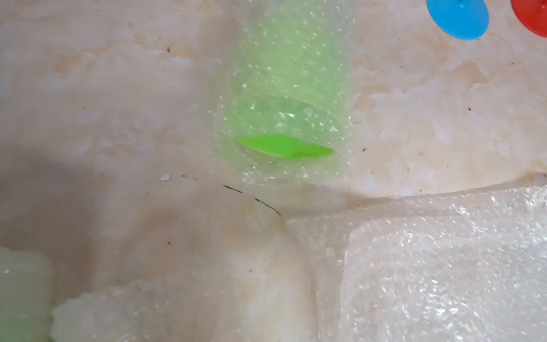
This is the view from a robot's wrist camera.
### how far away is the point at (485, 185) from the camera in this shot
~27.4 centimetres.

### Which of the point at (254, 89) and the point at (283, 218) is at the greater distance from the camera?
The point at (283, 218).

### Let me know whether the point at (51, 130) is farther from the camera than 60 centimetres. Yes or no?
No.

### Is the point at (472, 3) or is the point at (312, 193) the farther one from the camera?
The point at (472, 3).

### Check whether the distance from the camera to the point at (293, 312) is below 47 centimetres. Yes or no?
Yes.

